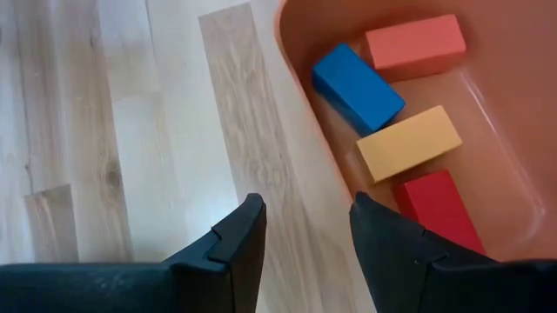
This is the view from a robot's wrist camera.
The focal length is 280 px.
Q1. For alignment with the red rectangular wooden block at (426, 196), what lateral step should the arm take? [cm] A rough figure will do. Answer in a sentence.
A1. The left-right offset of the red rectangular wooden block at (426, 196) with respect to the end effector is 8 cm to the right.

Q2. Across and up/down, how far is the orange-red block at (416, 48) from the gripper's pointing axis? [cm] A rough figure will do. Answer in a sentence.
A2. The alignment correction needed for the orange-red block at (416, 48) in the tool frame is 8 cm to the right and 6 cm up.

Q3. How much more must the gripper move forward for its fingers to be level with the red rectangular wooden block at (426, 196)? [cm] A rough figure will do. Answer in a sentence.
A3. In the gripper's forward direction, the gap from the tips to the red rectangular wooden block at (426, 196) measures 6 cm.

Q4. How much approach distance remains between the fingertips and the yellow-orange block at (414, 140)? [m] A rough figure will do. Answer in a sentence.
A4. The remaining forward travel before the fingers are even with the yellow-orange block at (414, 140) is 0.07 m.

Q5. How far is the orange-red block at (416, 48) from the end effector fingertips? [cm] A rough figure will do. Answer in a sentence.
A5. Right now, the orange-red block at (416, 48) is 15 cm from the gripper tips.

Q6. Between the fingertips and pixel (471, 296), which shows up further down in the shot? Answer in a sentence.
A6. Pixel (471, 296) is further down in the shot.

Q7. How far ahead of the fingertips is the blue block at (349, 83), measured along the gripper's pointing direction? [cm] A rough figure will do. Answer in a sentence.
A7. Moving straight along its axis, the tool tip reaches the level of the blue block at (349, 83) after 10 cm.

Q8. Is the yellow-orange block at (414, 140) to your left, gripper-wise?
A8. no

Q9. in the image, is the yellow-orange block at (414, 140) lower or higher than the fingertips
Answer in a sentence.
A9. In the image, the yellow-orange block at (414, 140) appears higher than the fingertips.

